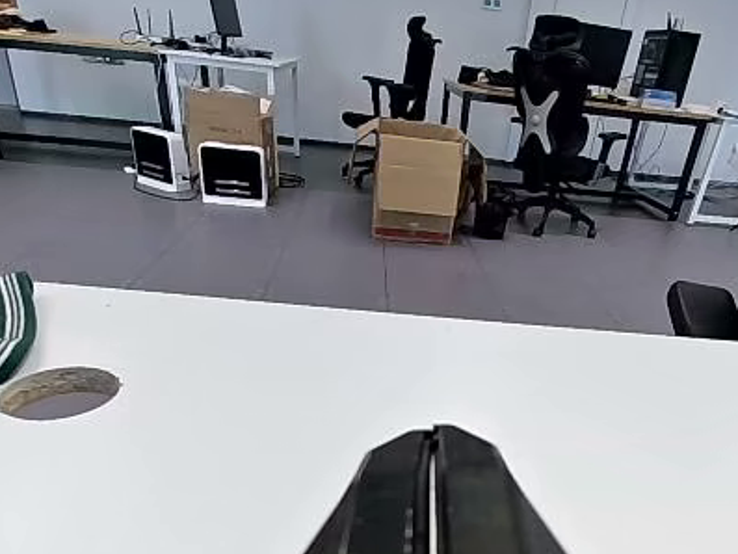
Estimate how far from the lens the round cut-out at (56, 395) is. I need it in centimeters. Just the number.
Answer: 32.9
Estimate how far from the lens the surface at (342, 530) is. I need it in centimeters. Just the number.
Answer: 6.4
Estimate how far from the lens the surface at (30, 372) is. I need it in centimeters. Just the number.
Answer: 34.3
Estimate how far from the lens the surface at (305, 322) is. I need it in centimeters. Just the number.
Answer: 41.9
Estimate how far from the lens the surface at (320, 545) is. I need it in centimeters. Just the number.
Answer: 6.4
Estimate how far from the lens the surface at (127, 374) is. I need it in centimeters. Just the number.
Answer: 34.1
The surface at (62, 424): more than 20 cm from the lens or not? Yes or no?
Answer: Yes
